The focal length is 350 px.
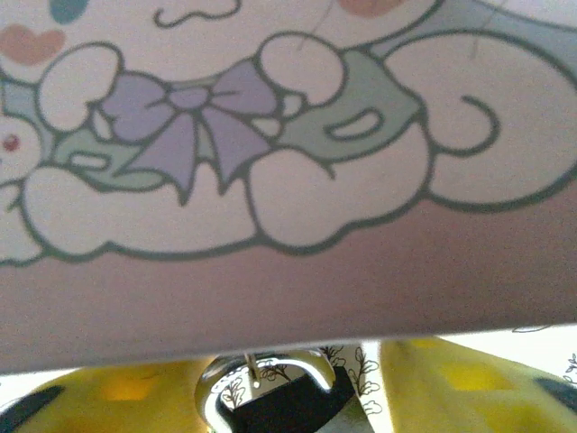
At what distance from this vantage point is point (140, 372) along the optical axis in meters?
0.070

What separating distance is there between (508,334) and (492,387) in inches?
1.39

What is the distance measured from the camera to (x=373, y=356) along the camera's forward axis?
3.81 inches

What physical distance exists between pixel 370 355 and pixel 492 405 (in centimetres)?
4.2

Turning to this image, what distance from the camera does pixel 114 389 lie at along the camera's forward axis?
0.067 m

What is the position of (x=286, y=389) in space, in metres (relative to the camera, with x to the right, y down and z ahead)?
(-0.001, 0.045, 0.091)

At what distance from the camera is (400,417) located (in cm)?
7.9

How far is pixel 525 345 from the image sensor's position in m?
0.095

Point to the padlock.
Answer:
(284, 410)

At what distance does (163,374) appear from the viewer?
6.8 centimetres

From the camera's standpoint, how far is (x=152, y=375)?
0.226ft

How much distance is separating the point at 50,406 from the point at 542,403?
8.2 centimetres

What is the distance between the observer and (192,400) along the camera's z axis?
75 mm

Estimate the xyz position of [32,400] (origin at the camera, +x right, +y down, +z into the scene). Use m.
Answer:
(-0.046, 0.032, 0.061)

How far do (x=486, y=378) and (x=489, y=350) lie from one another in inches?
1.25
